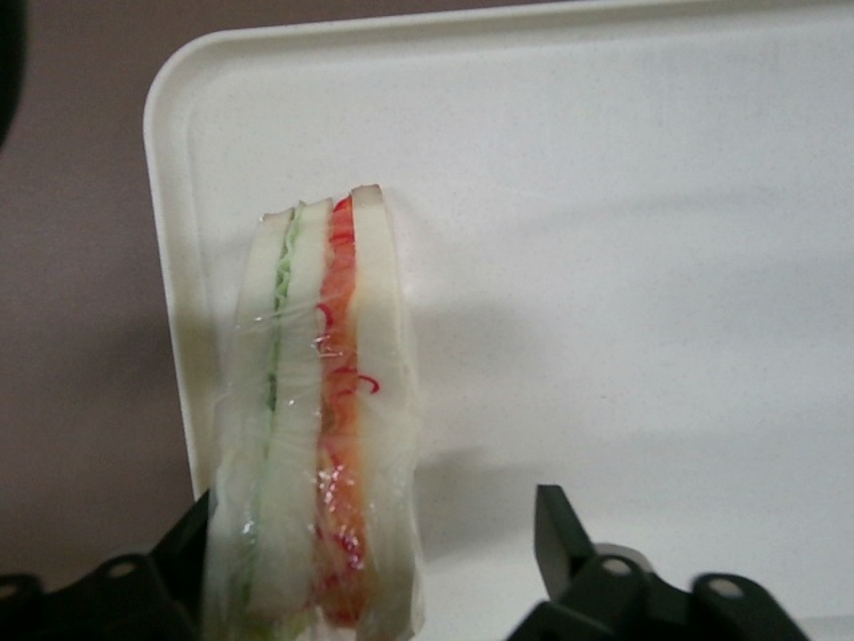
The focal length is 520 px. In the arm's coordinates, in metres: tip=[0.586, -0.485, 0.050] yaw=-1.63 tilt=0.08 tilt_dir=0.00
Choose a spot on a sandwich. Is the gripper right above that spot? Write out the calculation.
Sandwich: pixel (322, 426)
Spot straight below the gripper: (392, 493)
Offset right in the picture ≈ -0.015 m
Offset up in the picture ≈ 0.031 m
Picture right, in the arm's axes = (cos(yaw), sin(yaw)) = (cos(-1.63), sin(-1.63)) = (-0.059, -0.998)
Picture up, in the arm's axes = (-sin(yaw), cos(yaw)) = (0.998, -0.059)
Move = offset right · picture right + offset up · picture up = -0.015 · (-0.059, -0.998) + 0.031 · (0.998, -0.059) = (0.032, 0.013) m
Target = tip + move = (0.586, -0.485) + (0.032, 0.013) = (0.618, -0.472) m
Distance to move = √(0.032² + 0.013²) = 0.035 m
Lined up (within 0.02 m)? 0.035 ≥ 0.02, so no
